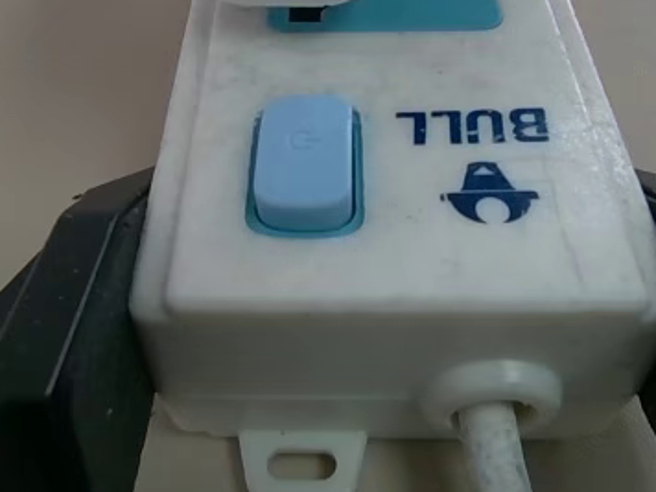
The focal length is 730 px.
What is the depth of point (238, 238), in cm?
7.8
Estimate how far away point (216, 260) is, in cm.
7.6
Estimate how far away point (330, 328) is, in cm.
7.5
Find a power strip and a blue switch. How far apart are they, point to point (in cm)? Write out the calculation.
Power strip: at (500, 273), depth ≈ 7.5 cm
Blue switch: at (303, 163), depth ≈ 8.2 cm
Gap across the image ≈ 2.3 cm
Depth gap = 8.2 - 7.5 = 0.7 cm
Total distance = sqrt(gap across the image^2 + depth gap^2) = sqrt(2.3^2 + 0.7^2) = 2.4 cm
